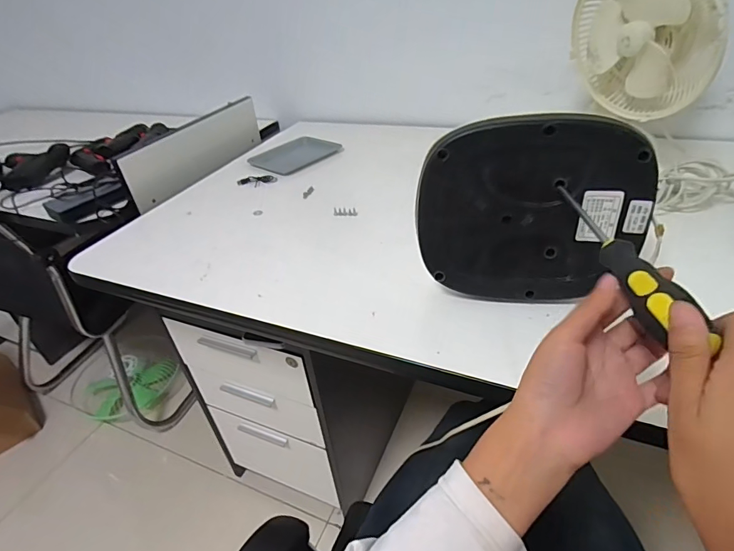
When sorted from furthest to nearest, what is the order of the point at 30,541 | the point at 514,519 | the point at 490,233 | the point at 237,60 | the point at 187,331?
1. the point at 237,60
2. the point at 30,541
3. the point at 187,331
4. the point at 490,233
5. the point at 514,519

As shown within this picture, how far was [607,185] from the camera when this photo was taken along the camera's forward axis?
0.41 metres

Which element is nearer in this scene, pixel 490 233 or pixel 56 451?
pixel 490 233

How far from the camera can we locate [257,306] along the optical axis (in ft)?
1.72

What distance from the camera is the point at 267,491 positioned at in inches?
43.19

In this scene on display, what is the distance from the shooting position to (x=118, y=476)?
1208mm

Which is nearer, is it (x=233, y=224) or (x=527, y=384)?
(x=527, y=384)

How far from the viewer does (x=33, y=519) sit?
109.6 centimetres

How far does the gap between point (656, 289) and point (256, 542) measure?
1.301ft

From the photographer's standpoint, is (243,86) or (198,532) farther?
(243,86)

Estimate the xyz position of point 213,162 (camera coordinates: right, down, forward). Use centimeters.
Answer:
(-33.9, -24.8, 94.5)

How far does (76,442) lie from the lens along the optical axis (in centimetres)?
120.4

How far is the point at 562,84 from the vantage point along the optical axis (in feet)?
2.77

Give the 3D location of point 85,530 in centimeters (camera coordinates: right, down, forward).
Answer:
(-76.7, 69.3, 114.6)

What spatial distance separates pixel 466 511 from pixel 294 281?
14.54 inches

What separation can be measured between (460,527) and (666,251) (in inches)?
18.58

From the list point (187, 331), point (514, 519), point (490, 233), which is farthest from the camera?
point (187, 331)

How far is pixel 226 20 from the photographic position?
77.10 inches

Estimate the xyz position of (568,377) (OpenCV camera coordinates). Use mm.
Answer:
(124, 63, 264)

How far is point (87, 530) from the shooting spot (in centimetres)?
114.8

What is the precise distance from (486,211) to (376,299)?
180 mm

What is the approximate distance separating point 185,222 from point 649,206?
2.014 feet

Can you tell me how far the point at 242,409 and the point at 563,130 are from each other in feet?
2.46
